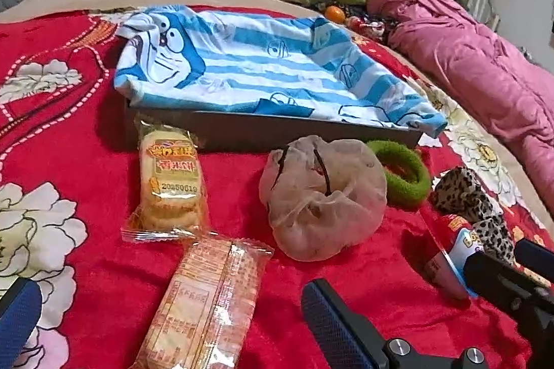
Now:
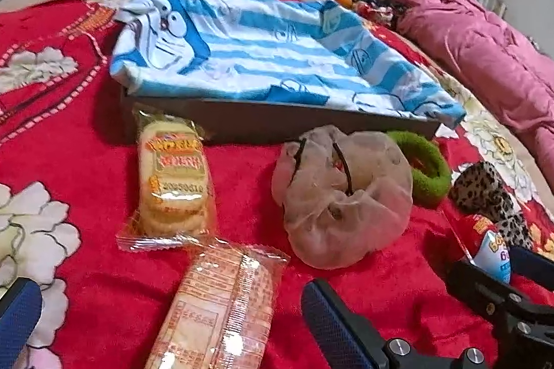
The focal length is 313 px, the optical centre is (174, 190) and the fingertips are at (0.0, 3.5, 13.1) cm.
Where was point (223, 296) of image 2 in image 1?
[214, 277]
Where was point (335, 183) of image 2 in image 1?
[314, 184]
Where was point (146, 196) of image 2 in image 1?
[147, 195]
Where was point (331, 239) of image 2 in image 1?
[311, 235]
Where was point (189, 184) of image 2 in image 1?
[185, 185]
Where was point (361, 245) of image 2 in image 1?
[338, 240]
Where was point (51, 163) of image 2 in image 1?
[59, 165]
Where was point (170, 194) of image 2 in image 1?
[168, 193]
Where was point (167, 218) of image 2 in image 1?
[165, 214]
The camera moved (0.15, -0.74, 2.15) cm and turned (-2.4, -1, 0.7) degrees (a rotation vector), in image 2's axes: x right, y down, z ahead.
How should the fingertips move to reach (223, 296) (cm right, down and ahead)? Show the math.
Same point in image 1: (214, 277)
Lens distortion: small
Without the rotation = (214, 277) rotated by (2.4, 1, -0.7) degrees = (220, 263)
Parallax in y = 263 - 296 = -33 px
Pixels from centre = 263 - 190 = 73 px
Depth = (focal length × move down - pixels from centre × move ahead) / parallax = (313 × (-0.74) - 73 × 2.15) / (-33) = (-231.62 - 156.95) / (-33) = -388.57 / (-33) = 11.8 cm
Right of the camera ≈ 2.0 cm
Down from the camera ≈ 4.2 cm
From the fingertips = (right, down, depth) - fingertips = (2.0, 4.2, 11.8) - (0.0, 3.5, 13.1) = (2.0, 0.7, -1.3) cm
Between the fingers? yes
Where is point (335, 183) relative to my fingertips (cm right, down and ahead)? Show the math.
Same point in image 1: (314, 184)
Lens distortion: too large to triangulate
Depth by eye ≈ 14.5 cm
Right of the camera ≈ 8.3 cm
Down from the camera ≈ -0.4 cm
From the fingertips = (right, down, depth) - fingertips = (8.3, -0.4, 14.5) - (0.0, 3.5, 13.1) = (8.3, -3.9, 1.4) cm
Between the fingers? no
